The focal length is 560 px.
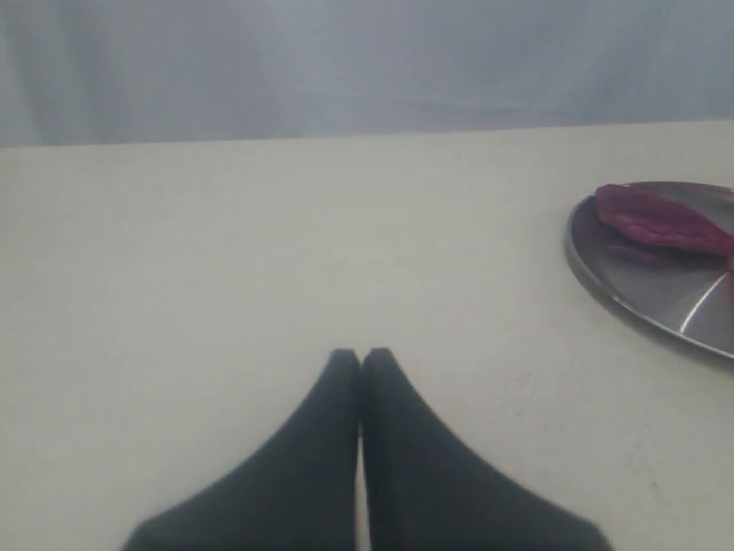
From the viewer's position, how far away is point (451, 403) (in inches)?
13.19

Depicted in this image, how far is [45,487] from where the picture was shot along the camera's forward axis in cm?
29.4

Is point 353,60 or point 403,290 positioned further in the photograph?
point 353,60

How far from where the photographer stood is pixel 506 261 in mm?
459

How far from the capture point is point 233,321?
39.5 cm

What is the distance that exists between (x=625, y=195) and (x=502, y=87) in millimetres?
489

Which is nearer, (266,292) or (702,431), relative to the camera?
(702,431)

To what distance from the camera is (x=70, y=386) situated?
35.0 cm

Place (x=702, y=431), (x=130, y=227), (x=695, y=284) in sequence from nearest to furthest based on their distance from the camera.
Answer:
(x=702, y=431)
(x=695, y=284)
(x=130, y=227)

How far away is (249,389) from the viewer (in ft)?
1.129

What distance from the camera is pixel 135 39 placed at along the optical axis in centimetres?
78.7

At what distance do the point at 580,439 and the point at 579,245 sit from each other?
0.184m

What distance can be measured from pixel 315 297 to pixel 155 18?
1.842ft

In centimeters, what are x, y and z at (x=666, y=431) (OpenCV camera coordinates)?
(16.9, 10.1, 32.0)

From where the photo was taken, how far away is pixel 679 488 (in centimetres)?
29.1

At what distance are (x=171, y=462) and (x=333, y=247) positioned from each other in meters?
0.219

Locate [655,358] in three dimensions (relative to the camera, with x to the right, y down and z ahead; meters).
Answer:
(0.187, 0.070, 0.368)

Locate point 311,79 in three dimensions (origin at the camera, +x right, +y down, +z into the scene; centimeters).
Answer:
(-8.0, -25.5, 84.8)

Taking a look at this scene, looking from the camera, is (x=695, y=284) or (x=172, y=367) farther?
(x=695, y=284)

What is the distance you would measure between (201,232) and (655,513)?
386 mm

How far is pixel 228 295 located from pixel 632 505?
11.31 inches

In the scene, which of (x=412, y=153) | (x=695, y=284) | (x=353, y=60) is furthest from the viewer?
(x=353, y=60)

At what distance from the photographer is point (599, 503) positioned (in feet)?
0.931
